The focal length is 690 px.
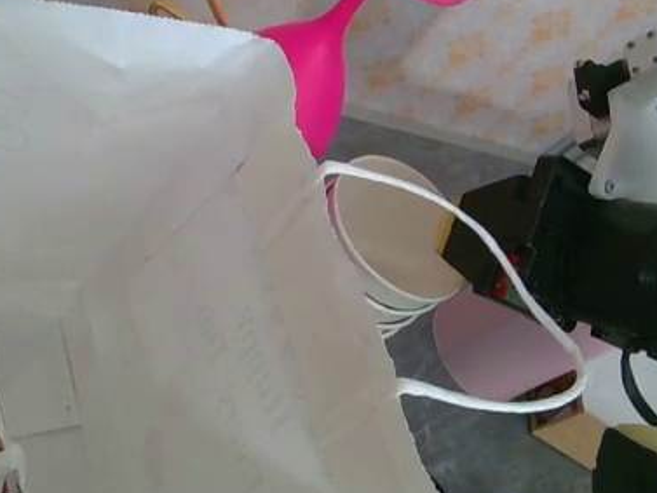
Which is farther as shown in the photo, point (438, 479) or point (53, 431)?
point (438, 479)

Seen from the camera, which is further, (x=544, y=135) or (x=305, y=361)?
(x=544, y=135)

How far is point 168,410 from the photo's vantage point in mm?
324

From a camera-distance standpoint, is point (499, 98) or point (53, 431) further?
point (499, 98)

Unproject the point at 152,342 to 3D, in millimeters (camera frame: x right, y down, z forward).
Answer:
(-87, 47, 334)

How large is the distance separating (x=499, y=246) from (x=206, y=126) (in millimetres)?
138

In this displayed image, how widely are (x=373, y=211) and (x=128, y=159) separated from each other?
0.15 metres

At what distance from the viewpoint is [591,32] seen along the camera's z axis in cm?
79.6

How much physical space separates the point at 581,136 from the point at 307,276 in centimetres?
16.6

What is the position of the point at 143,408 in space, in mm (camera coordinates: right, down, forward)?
(-93, 81, 340)

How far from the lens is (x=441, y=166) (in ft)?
2.66

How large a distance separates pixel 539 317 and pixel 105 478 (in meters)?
0.25

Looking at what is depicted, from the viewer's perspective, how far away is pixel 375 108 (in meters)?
0.81

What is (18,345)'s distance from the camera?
0.41 metres

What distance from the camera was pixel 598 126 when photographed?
1.070 ft

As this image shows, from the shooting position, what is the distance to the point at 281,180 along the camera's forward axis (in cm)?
25.4

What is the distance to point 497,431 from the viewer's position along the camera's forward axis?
2.068 ft

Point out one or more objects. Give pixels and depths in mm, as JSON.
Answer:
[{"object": "white paper bag", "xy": [169, 314], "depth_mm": 324}]
